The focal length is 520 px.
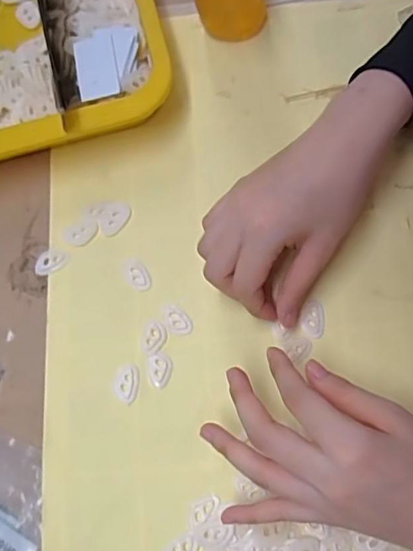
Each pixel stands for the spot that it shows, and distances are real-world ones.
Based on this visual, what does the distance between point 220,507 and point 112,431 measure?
0.284ft

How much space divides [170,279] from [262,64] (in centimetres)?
18.3

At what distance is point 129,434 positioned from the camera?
347 millimetres

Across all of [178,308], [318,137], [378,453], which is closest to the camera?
[378,453]

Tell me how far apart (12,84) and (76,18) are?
0.074m

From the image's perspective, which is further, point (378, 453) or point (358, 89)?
point (358, 89)

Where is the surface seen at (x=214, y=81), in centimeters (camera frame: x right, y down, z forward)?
(0.8, -14.6, 41.7)

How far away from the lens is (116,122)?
0.376 meters

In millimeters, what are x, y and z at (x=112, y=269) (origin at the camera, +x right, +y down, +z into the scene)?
(-66, -2, 385)

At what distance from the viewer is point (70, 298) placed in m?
0.378

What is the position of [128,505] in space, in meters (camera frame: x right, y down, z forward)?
(-0.050, 0.149, 0.333)

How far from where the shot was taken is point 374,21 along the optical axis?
16.41 inches

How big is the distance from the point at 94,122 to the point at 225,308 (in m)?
0.153

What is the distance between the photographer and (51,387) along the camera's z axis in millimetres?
357

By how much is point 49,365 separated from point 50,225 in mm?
103

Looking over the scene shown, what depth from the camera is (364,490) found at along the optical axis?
0.244 metres

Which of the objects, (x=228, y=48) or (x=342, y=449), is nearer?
(x=342, y=449)

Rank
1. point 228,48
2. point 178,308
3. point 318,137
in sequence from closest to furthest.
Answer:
point 318,137, point 178,308, point 228,48

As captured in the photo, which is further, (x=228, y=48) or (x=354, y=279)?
(x=228, y=48)

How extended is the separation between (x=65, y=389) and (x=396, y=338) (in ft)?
0.736

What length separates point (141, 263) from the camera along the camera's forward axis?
38.3cm

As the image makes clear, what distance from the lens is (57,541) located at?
32.8cm

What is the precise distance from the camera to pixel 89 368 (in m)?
0.358
